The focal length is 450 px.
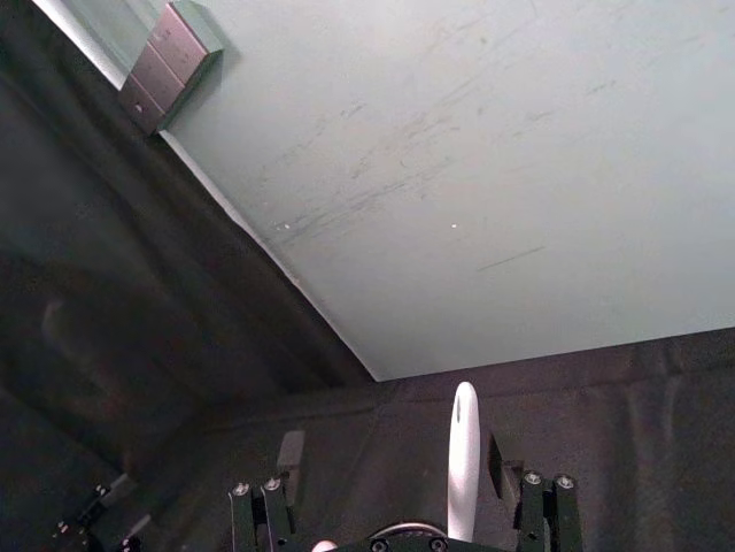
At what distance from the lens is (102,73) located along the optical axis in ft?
2.777

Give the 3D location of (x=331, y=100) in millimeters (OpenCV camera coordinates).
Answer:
(-55, -275, 703)

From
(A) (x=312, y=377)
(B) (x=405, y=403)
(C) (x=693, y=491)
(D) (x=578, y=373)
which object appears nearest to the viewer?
(C) (x=693, y=491)

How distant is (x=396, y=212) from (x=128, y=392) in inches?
24.58

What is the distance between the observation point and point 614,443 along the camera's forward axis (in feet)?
1.014

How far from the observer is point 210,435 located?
0.779m

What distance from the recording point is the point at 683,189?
56.7 centimetres

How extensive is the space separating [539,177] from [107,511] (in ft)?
2.234

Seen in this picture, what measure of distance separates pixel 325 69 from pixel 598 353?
21.42 inches

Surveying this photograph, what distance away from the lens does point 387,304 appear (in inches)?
36.73

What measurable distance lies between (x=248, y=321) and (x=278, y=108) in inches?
18.07

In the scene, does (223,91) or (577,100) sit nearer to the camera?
(577,100)

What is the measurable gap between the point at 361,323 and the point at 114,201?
21.86 inches

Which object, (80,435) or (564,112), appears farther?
(80,435)

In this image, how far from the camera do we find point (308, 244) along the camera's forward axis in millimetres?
927

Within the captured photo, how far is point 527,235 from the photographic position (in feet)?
2.295

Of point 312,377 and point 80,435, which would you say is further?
point 312,377

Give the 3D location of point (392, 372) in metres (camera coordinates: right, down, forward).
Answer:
(0.060, 0.224, 1.070)

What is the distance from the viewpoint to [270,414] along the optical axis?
2.271 feet

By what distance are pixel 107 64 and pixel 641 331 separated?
1.051 meters

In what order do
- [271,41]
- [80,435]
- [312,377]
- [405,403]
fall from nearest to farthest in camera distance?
[405,403]
[271,41]
[80,435]
[312,377]

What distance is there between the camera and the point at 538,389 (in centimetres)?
38.8

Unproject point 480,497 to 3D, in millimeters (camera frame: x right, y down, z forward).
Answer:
(88, 170, 347)
